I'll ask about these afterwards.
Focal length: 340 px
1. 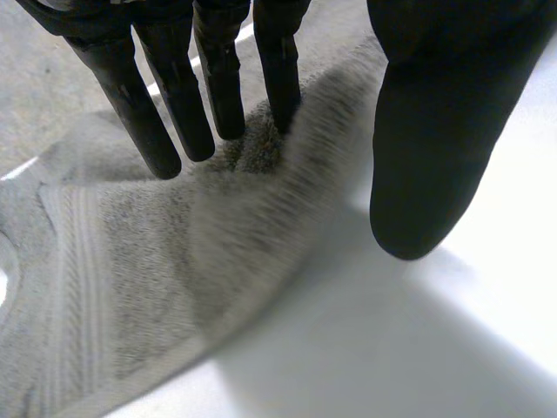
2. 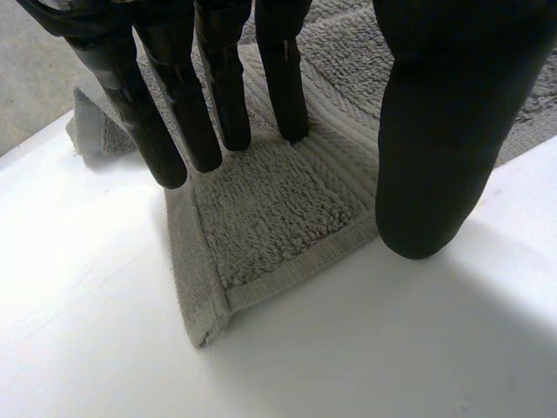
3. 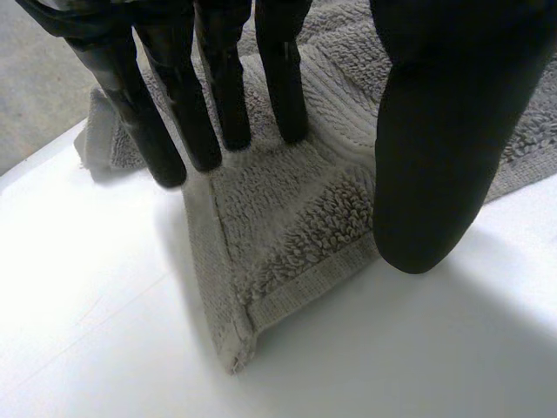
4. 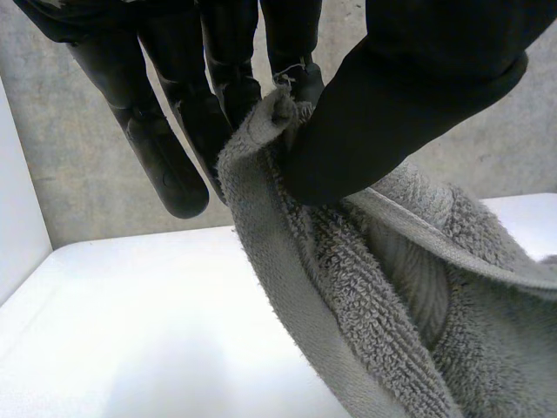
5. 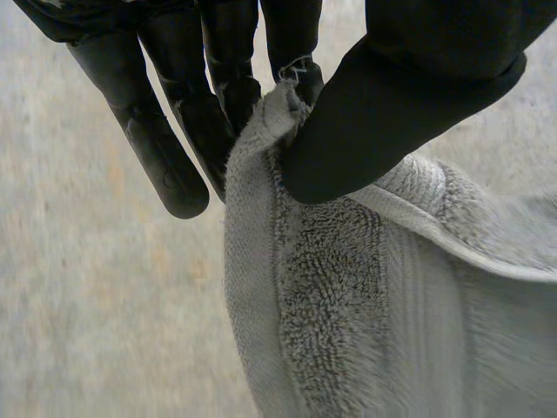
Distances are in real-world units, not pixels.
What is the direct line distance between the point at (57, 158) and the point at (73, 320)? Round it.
Approx. 26cm.

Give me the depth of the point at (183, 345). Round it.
Approx. 54cm.

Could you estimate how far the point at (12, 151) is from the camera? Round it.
Approx. 54cm.

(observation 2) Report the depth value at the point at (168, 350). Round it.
Approx. 12cm.

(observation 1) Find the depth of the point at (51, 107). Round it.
Approx. 59cm.

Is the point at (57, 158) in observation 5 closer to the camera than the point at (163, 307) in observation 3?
No.

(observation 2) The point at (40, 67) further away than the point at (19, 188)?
Yes.

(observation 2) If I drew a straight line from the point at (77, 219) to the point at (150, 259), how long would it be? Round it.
Approx. 11cm.

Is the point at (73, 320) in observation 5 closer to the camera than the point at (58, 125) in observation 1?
Yes.

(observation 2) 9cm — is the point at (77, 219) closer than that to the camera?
No.

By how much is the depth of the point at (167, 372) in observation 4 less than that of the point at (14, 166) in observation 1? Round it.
22cm.

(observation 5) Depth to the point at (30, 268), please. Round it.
Approx. 52cm.

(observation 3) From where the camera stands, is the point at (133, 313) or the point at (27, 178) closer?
The point at (133, 313).

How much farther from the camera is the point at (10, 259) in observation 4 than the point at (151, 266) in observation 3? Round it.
39cm.

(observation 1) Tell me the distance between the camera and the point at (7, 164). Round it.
Approx. 59cm.

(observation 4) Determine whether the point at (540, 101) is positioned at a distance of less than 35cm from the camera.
No.

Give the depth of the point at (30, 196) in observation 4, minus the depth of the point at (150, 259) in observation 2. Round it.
47cm.

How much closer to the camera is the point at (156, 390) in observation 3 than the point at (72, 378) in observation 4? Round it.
25cm.

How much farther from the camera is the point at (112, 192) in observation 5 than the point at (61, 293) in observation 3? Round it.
38cm.

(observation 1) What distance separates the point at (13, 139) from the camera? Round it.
Approx. 58cm.

